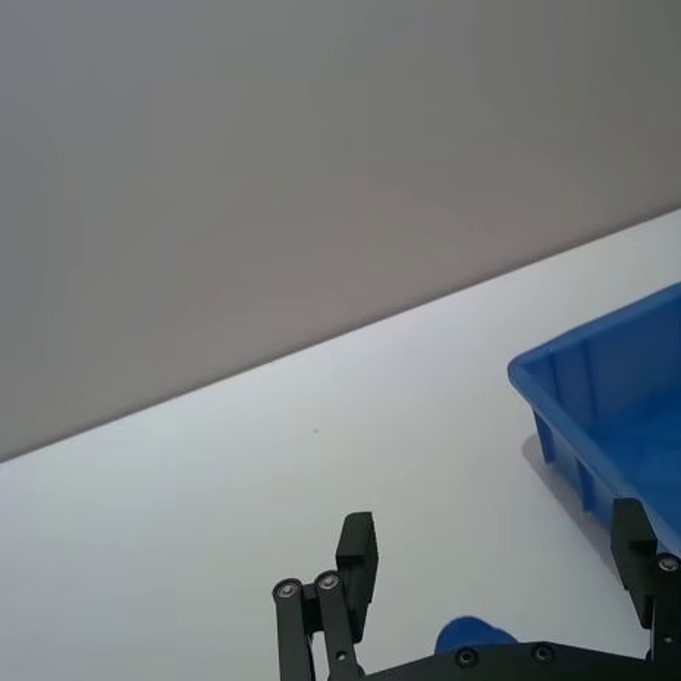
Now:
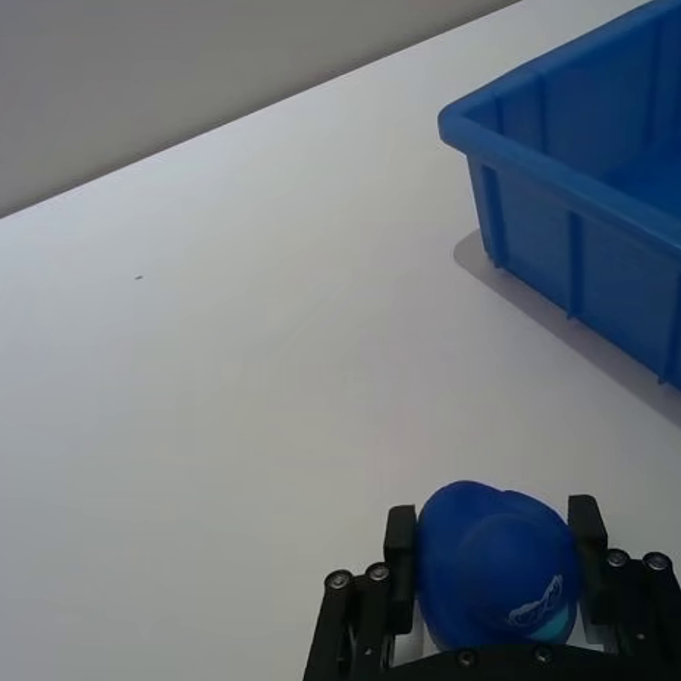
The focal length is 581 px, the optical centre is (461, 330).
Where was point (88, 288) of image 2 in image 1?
[286, 433]
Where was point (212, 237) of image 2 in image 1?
[367, 407]
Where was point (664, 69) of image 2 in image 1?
out of view
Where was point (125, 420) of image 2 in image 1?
[293, 532]
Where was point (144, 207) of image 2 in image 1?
[329, 378]
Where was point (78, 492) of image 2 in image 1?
[259, 575]
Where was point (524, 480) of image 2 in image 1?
[525, 625]
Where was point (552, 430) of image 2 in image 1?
[553, 593]
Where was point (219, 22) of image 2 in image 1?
[398, 252]
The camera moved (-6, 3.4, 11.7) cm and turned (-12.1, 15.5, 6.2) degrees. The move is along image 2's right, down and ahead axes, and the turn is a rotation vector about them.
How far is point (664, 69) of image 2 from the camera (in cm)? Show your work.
Match in image 1: out of view, so can't triangulate
Depth ≈ 28.9 cm
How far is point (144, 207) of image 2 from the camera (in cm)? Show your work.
Match in image 1: (329, 378)
Lens distortion: small
Corrected for the turn = (329, 378) rotated by (12.1, -15.5, -6.2) degrees = (147, 278)
Disparity in y = 278 - 207 = 71 px
Pixels from centre = 278 - 330 = -52 px
Depth = (focal length × move down - pixels from centre × move ahead) / disparity = (581 × 3.4 - (-52) × 11.7) / 71 = (1975.4 - (-608.4)) / 71 = 2583.8 / 71 = 36.4 cm
